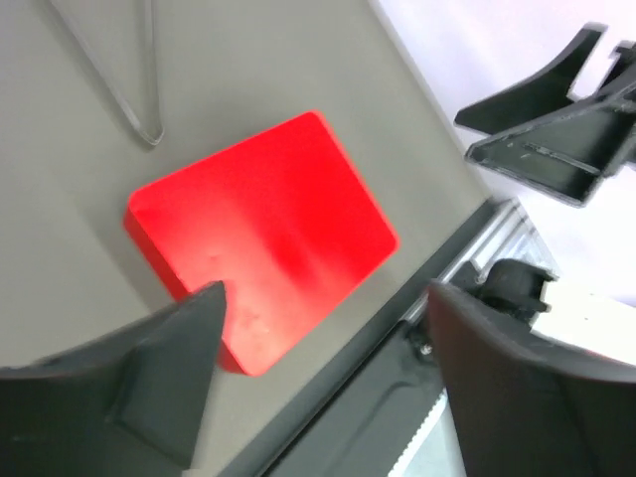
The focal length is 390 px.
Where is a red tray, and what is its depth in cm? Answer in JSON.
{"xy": [274, 218], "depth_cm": 40.0}
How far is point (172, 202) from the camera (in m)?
0.350
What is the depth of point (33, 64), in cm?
37.5
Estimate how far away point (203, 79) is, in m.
0.470
